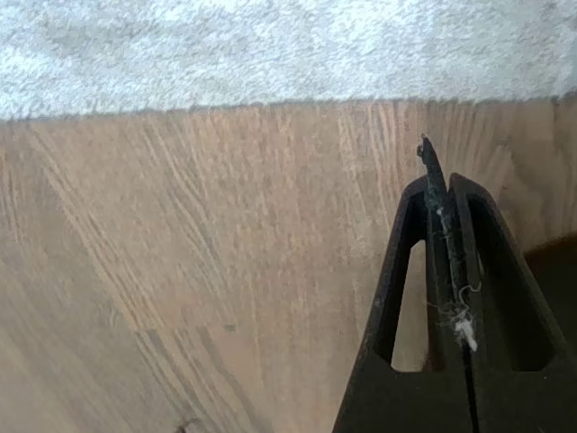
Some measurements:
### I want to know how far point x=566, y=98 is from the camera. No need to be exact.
473 mm

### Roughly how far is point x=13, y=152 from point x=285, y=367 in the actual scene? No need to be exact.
375 mm

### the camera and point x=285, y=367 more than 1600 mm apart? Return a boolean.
false

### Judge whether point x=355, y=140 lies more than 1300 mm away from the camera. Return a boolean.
false

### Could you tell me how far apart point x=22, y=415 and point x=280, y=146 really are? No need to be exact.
514 mm

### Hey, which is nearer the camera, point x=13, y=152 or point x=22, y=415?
point x=13, y=152

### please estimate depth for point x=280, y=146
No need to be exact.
520 mm

